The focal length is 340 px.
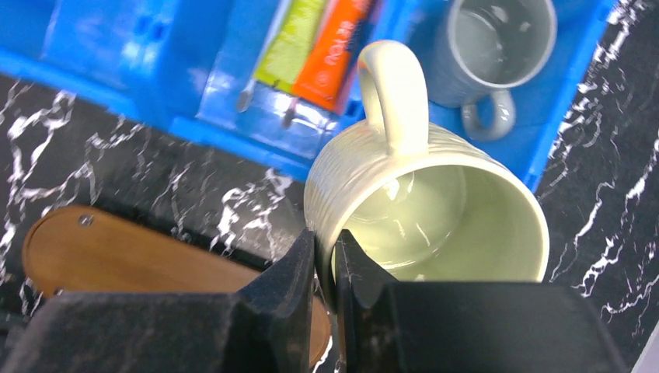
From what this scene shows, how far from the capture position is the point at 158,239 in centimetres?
32.6

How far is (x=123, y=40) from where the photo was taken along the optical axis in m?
0.324

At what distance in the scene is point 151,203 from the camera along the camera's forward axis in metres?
0.347

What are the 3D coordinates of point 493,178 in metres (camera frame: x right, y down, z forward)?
(0.068, -0.005, 0.141)

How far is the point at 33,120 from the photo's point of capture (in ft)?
1.076

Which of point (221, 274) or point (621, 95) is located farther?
point (621, 95)

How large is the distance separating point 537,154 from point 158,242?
13.48 inches

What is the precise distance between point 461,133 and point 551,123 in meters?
0.104

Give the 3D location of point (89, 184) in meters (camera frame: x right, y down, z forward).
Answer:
(-0.245, -0.006, 0.340)

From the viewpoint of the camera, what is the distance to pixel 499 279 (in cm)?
15.4

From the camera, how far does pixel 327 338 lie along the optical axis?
1.163 feet

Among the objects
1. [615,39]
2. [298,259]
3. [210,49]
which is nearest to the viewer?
[298,259]

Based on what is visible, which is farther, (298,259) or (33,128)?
(33,128)

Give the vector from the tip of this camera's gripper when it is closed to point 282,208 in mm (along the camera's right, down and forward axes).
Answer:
(-43, 2, 210)

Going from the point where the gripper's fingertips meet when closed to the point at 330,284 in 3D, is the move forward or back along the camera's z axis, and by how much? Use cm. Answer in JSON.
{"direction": "back", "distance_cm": 2.3}

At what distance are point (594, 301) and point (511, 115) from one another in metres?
0.286

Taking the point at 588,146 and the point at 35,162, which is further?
the point at 588,146

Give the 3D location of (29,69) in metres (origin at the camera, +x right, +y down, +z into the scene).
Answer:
(-0.245, -0.098, 0.272)

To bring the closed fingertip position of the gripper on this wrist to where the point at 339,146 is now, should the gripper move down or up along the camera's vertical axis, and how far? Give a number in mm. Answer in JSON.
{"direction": "up", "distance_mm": 39}

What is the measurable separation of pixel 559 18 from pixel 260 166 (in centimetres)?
29.6

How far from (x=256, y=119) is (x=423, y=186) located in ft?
0.701

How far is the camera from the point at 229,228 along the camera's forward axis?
1.170 ft

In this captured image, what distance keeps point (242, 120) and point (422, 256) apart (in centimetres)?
23.1

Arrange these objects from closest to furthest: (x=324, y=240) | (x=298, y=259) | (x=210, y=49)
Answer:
(x=298, y=259), (x=324, y=240), (x=210, y=49)

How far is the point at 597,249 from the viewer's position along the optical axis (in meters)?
0.395

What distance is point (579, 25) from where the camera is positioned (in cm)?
25.8

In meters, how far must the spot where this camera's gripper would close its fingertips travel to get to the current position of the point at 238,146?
0.172
